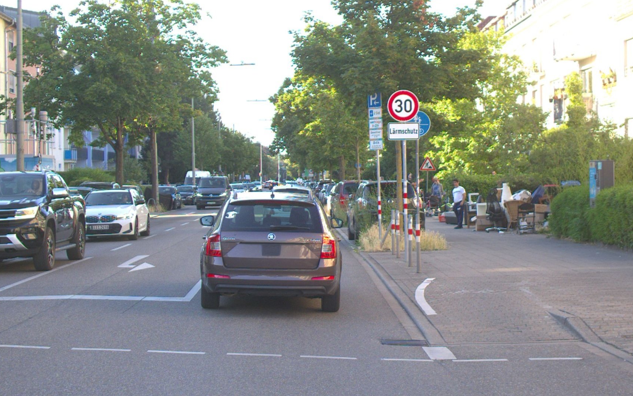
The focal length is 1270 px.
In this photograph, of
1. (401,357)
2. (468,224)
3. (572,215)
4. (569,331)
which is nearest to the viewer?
(401,357)

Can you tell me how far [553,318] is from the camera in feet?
48.0

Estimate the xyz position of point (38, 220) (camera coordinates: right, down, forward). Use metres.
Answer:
(-4.85, 0.39, 22.14)

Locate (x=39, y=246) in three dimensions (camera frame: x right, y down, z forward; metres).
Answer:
(-4.82, 0.83, 22.08)

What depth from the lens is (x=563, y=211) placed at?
31.5m

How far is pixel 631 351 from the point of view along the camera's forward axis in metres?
12.4

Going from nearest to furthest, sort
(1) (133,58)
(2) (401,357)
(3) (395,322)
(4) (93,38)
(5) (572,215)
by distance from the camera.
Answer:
(2) (401,357) < (3) (395,322) < (5) (572,215) < (1) (133,58) < (4) (93,38)

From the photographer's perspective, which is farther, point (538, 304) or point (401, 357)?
point (538, 304)

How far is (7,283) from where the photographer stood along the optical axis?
1951 centimetres

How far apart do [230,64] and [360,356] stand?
47724mm

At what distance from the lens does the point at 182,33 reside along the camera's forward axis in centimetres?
5553

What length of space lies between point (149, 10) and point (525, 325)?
4156cm

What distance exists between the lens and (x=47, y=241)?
72.3ft

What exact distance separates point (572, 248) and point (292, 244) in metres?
14.4

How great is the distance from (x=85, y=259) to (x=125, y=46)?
29703 mm

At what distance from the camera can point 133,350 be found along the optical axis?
11.9 m

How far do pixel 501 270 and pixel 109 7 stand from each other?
35633 millimetres

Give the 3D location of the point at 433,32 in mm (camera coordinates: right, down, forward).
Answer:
(2578, -3640, 28181)

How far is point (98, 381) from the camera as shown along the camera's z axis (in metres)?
9.72

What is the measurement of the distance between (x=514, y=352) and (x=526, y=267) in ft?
31.7

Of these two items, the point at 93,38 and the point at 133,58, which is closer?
the point at 133,58

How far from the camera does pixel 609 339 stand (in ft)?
43.3
